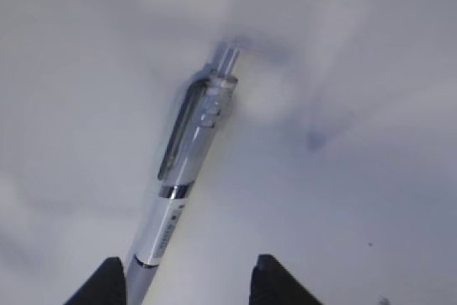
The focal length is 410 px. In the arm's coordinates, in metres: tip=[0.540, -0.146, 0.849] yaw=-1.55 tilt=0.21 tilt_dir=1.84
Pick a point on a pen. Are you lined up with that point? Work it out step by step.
Pen: pixel (183, 172)
Going straight down, the gripper lands at: (209, 184)
Offset right in the image ~ -0.009 m
Offset up in the image ~ 0.008 m
Image right, in the arm's axes = (cos(yaw), sin(yaw)) = (cos(-1.55), sin(-1.55)) = (0.021, -1.000)
Image up, in the arm's axes = (-sin(yaw), cos(yaw)) = (1.000, 0.021)
Move = offset right * image right + offset up * image up = -0.009 * (0.021, -1.000) + 0.008 * (1.000, 0.021) = (0.008, 0.009) m
New position = tip + move = (0.540, -0.146) + (0.008, 0.009) = (0.548, -0.137) m
Distance to move = sqrt(0.008**2 + 0.009**2) = 0.012 m
Lined up (within 0.02 m)? 0.012 < 0.02, so yes
